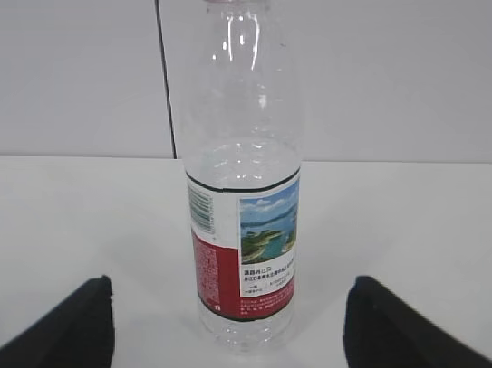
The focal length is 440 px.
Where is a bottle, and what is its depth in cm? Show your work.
Position in the image: (241, 121)
Edges: (186, 172), (298, 178)
Size in pixels = sqrt((298 - 186)^2 + (178 - 172)^2) = 112 px
Real size: about 5.8 cm
Depth = focal length * real size / size in pixels = 440 * 5.8 / 112 = 22.8 cm
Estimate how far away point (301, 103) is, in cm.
47.0
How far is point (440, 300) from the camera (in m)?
0.317
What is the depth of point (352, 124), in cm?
47.7
